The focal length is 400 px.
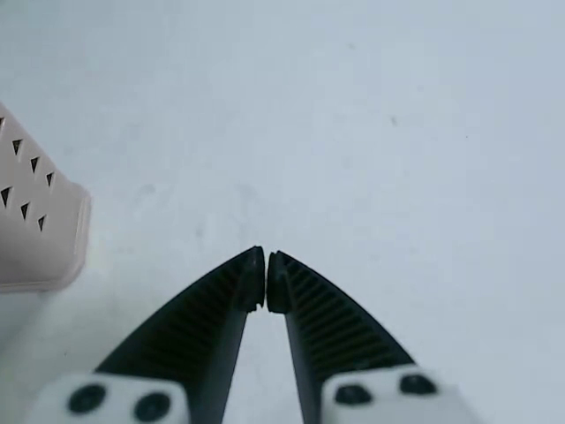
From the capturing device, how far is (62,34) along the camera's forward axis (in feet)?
1.082

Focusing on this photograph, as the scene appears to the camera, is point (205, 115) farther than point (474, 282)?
Yes

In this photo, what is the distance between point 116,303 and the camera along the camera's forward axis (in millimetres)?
237

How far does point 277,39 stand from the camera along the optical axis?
33.5 centimetres

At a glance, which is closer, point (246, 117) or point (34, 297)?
point (34, 297)

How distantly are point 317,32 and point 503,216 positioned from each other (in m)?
0.210

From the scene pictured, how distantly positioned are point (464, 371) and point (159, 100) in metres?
0.276

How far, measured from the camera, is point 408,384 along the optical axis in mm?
78

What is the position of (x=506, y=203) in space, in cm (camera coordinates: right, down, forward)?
(14.7, -0.6, 27.4)

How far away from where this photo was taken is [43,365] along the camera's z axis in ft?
0.723

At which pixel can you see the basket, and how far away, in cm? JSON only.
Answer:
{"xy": [39, 221], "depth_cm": 20.5}

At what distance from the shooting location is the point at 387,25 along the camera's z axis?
0.346 m

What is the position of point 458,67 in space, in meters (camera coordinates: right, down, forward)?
(0.136, -0.118, 0.327)

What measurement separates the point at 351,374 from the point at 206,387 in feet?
0.098

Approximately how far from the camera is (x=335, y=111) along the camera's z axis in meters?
0.304

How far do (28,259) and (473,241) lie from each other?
259 millimetres

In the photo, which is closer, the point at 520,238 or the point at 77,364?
the point at 77,364

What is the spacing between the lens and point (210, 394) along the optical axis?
0.281 feet
